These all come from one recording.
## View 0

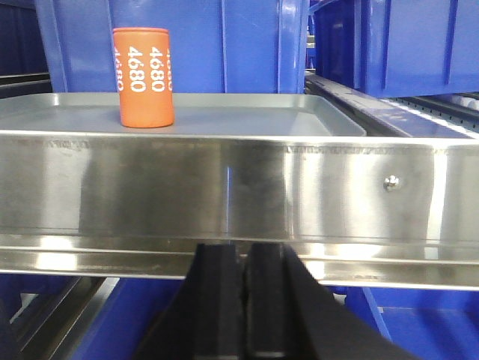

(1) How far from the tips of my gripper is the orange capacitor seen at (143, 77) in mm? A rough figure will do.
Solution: 226 millimeters
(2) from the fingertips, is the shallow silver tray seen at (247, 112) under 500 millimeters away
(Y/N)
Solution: Y
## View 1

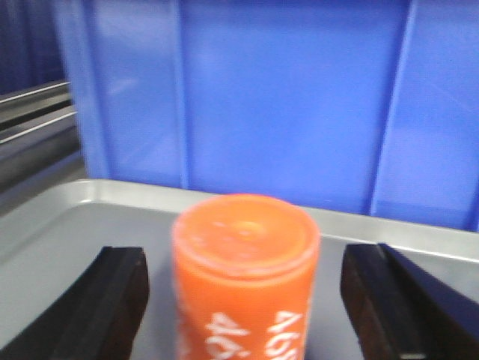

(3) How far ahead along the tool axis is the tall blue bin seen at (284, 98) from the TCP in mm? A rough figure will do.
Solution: 140 millimeters
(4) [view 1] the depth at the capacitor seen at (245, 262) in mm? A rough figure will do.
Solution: 102 millimeters
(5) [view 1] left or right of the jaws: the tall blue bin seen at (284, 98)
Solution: Right
